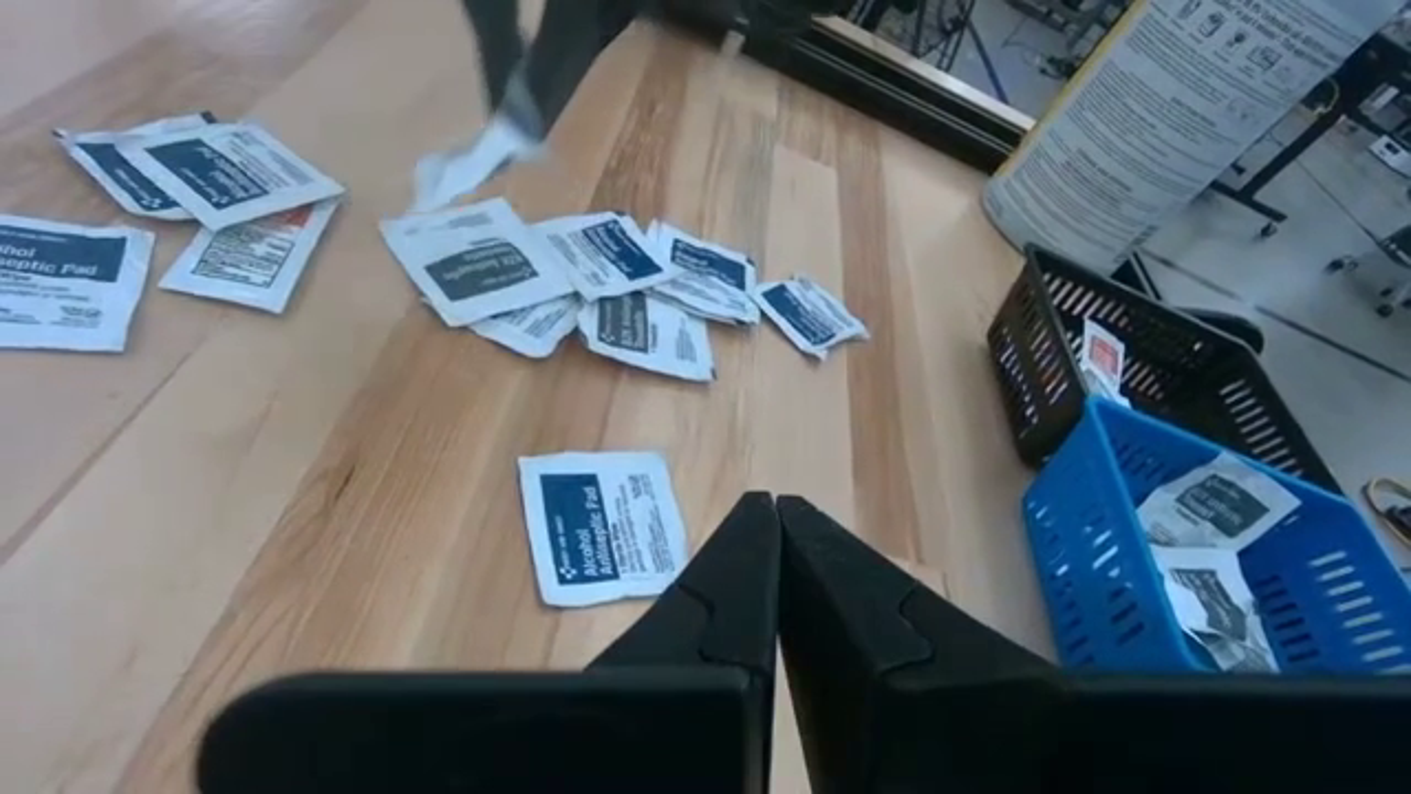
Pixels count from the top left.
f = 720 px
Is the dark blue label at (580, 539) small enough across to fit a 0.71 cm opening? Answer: no
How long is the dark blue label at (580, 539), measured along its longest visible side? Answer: about 3.5 cm
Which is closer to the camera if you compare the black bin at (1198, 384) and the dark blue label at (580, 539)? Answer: the dark blue label
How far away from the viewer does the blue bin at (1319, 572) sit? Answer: about 30.9 cm
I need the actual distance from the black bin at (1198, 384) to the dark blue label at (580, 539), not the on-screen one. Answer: about 36.8 cm
